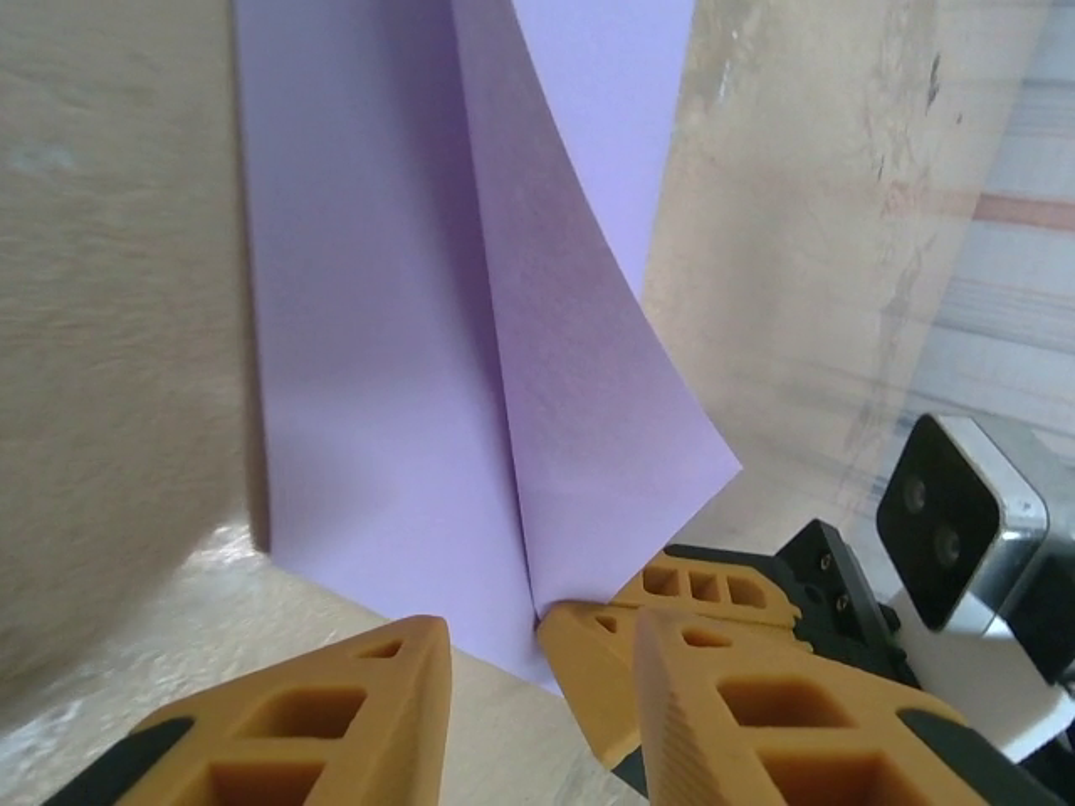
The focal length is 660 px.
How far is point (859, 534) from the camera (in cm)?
66.8
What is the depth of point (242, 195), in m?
0.082
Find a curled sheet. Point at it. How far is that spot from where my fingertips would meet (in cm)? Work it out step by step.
Where the fingertips would meet: at (536, 637), depth: about 9.4 cm
Curled sheet: at (491, 440), depth: about 13.7 cm
Ahead = object depth - fingertip depth = 13.7 - 9.4 = 4.3 cm
Right of the fingertips: about -0.9 cm
Down from the fingertips: about -2.6 cm
Straight-line distance = sqrt(ahead^2 + right^2 + down^2) = sqrt(4.3^2 + (-0.9)^2 + (-2.6)^2) = 5.1 cm
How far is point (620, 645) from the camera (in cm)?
16.0
